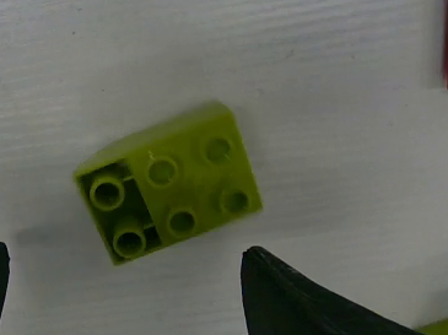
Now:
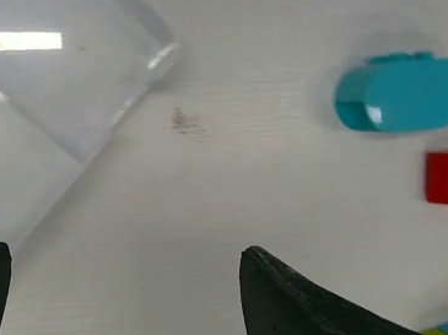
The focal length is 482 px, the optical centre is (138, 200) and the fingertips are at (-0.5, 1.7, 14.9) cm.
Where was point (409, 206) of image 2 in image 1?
[416, 101]
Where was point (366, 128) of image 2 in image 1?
out of view
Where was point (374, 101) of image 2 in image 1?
out of view
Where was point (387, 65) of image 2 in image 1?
out of view
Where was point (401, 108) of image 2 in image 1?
out of view
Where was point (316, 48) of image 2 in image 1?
out of view
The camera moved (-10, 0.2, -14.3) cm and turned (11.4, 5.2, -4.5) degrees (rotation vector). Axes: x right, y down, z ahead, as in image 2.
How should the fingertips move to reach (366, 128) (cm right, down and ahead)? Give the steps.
In image 1: out of view, so can't triangulate
Depth by eye: about 27.5 cm
Right of the camera = (x - centre x) * depth / focal length = (366 - 138) * 27.5 / 482 = 13.0 cm
Down from the camera = (y - centre y) * depth / focal length = (128 - 200) * 27.5 / 482 = -4.1 cm
Offset = (right, down, depth) - fingertips = (13.0, -4.1, 27.5) - (-0.5, 1.7, 14.9) = (13.5, -5.8, 12.6) cm
Between the fingers? no
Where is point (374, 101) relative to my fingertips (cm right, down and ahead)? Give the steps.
In image 1: out of view, so can't triangulate
Depth by eye: about 25.2 cm
Right of the camera: about 12.5 cm
Down from the camera: about -5.2 cm
Offset = (right, down, depth) - fingertips = (12.5, -5.2, 25.2) - (-0.5, 1.7, 14.9) = (13.0, -6.9, 10.3) cm
Between the fingers? no
